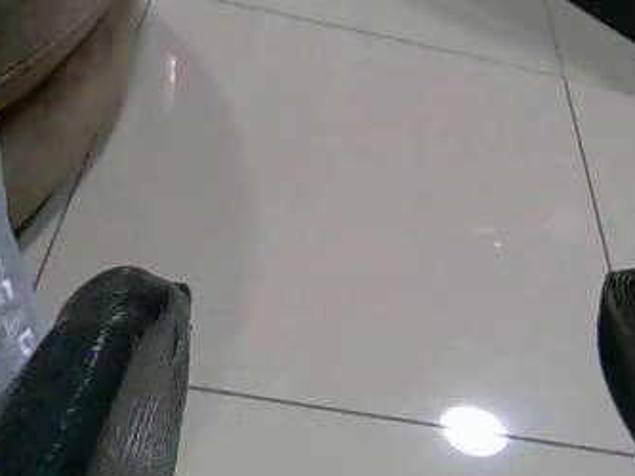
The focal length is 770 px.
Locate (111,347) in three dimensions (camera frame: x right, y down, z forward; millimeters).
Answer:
(-19, 10, 73)

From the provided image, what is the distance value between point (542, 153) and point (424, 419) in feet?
1.289

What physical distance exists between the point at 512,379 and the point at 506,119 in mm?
359

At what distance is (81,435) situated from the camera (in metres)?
0.064

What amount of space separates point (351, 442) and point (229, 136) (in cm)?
35.5

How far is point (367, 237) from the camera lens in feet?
2.526

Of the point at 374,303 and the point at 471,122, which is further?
the point at 471,122

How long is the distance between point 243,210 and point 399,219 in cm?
16.0

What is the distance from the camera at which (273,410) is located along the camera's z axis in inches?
24.75

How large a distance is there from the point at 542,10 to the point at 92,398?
115.5cm

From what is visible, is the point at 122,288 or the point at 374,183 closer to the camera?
the point at 122,288

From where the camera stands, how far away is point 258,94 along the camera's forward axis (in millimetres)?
867

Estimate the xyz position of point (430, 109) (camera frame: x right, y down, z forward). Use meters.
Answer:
(0.132, -0.151, 0.908)

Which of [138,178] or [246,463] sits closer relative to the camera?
[246,463]

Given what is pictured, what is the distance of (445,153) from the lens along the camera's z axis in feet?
2.842

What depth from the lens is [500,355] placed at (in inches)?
28.04

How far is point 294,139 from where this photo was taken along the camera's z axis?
833 millimetres

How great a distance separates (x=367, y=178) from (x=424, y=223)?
0.079 m

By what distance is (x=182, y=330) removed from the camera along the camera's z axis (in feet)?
0.319

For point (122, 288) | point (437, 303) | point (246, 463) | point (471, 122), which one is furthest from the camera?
point (471, 122)

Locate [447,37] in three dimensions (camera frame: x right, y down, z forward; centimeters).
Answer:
(16.9, -26.3, 101.2)

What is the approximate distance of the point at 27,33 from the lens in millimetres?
533

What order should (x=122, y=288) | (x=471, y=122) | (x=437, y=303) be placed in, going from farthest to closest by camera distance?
(x=471, y=122), (x=437, y=303), (x=122, y=288)
